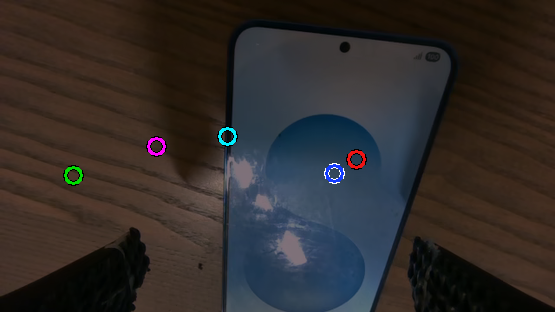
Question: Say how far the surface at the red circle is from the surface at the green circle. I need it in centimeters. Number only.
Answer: 12.0

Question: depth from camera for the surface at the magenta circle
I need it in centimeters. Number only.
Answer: 11.5

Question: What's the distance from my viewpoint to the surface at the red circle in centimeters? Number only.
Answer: 10.5

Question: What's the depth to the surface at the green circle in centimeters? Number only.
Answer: 12.2

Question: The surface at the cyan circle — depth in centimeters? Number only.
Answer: 10.5

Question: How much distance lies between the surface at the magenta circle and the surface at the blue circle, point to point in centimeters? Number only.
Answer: 7.2

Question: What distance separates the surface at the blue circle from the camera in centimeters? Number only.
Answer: 10.7

